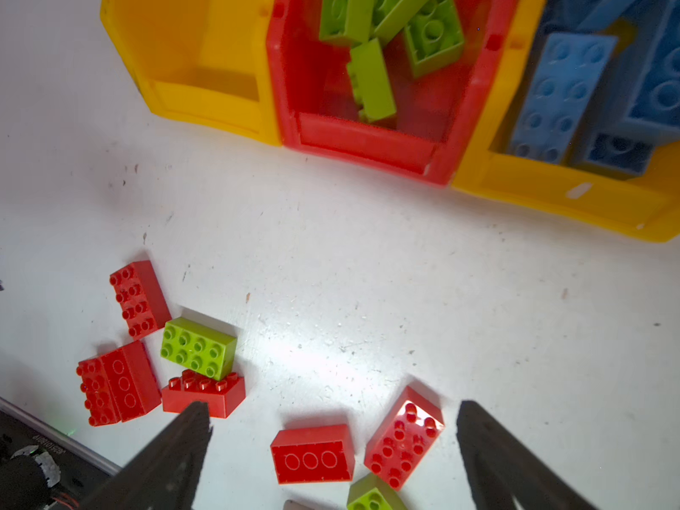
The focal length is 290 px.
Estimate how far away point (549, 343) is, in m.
0.20
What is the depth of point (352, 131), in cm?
18.6
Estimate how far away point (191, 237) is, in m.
0.27
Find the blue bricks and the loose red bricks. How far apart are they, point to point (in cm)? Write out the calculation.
Blue bricks: at (561, 92), depth ≈ 16.1 cm
Loose red bricks: at (311, 453), depth ≈ 22.9 cm
Difference in the image plane ≈ 27.6 cm
Depth difference = 22.9 − 16.1 = 6.8 cm
Distance = √(difference in the image plane² + depth difference²) = √(27.6² + 6.8²) = 28.4 cm
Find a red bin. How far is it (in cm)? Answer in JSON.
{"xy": [362, 141], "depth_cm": 18.8}
